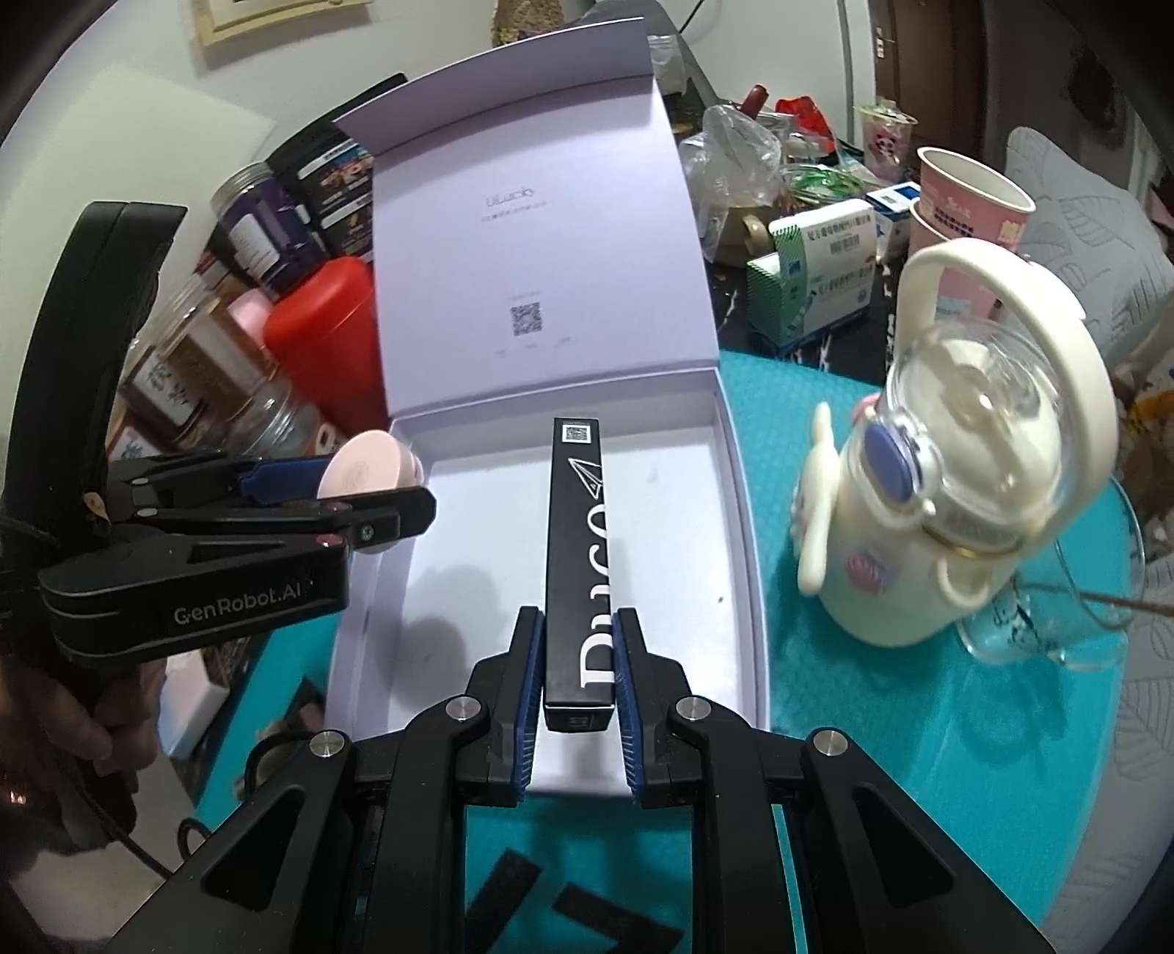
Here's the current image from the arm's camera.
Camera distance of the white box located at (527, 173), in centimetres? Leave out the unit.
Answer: 23.9
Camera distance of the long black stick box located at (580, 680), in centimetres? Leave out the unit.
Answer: 10.6
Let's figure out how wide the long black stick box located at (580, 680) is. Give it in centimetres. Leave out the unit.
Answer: 1.8
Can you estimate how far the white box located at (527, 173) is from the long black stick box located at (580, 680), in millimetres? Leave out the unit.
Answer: 293
